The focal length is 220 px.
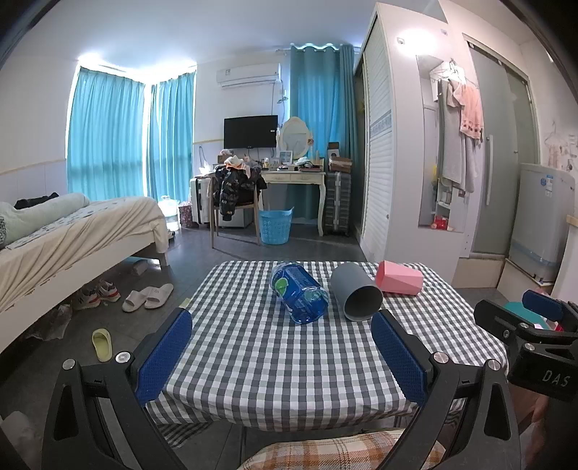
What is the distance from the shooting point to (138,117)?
2493 mm

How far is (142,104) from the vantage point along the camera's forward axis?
97.34 inches

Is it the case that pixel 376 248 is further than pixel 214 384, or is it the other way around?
pixel 376 248

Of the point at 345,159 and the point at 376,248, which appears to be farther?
the point at 345,159

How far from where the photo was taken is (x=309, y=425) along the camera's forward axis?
196 millimetres

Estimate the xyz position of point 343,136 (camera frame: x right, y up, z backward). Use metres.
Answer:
(0.745, 1.339, -2.368)

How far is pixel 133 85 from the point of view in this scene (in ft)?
7.00

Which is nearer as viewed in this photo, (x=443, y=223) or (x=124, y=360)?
(x=124, y=360)

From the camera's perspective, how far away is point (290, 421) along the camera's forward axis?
19.5 cm

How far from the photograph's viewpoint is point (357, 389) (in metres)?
0.21

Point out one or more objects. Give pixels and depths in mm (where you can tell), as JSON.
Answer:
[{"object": "bed", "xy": [72, 231]}, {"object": "checked table", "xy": [275, 358], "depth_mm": 270}, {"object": "grey cup", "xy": [356, 291]}, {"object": "pink faceted cup", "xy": [399, 277], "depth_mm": 389}, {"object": "clear blue cup", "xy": [299, 292]}, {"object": "blue basket", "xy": [275, 226], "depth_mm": 2129}]

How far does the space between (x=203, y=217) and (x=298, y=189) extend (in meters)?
1.24

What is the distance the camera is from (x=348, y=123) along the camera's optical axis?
7.415 feet

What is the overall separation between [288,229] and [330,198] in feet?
1.91

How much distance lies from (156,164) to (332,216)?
285.5 centimetres

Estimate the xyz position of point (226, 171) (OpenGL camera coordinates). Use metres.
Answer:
(-0.450, 0.625, -1.714)

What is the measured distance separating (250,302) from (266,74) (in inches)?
113.10

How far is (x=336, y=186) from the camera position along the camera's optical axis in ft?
7.29
